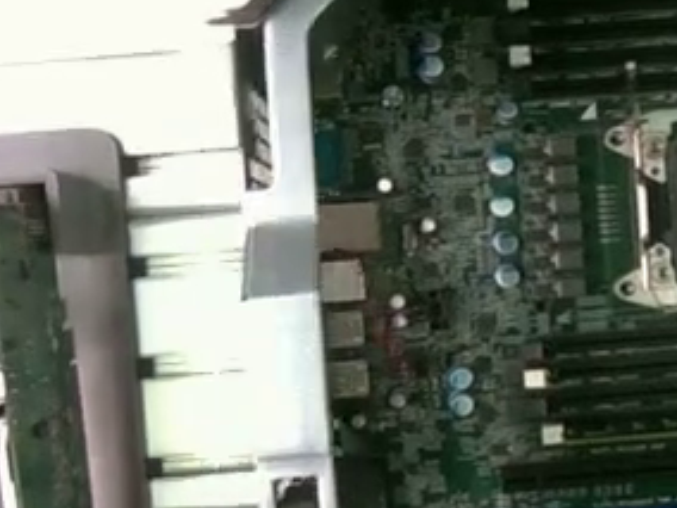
1. How far is the spot at pixel (482, 27) from me, looking through this camera? (Unit: m) Roughly is fine. Format: JSON
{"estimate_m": 0.35}
2. Work out how far the spot at pixel (8, 394) is from the spot at pixel (363, 375). (Unit: m) Roughly is fine. Format: JSON
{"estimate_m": 0.12}
3. What is the distance between the spot at pixel (482, 27) and the spot at pixel (559, 499), measured point to point? (Unit: m) Roughly is fine. Format: JSON
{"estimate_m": 0.18}
4. From where this photo was taken, how far away is the spot at pixel (663, 39)? (Unit: m) Roughly is fine. Format: JSON
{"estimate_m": 0.34}
5. From where the camera sits, does the spot at pixel (15, 234) lie nearer than the spot at pixel (41, 5)? Format: JSON
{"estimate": true}
6. What is the depth value of the spot at pixel (363, 375)? (Unit: m) Roughly is fine. Format: JSON
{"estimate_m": 0.34}
7. Work out how far the spot at pixel (663, 39) is from the spot at pixel (41, 5). (Unit: m) Roughly is fine. Format: JSON
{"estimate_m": 0.24}
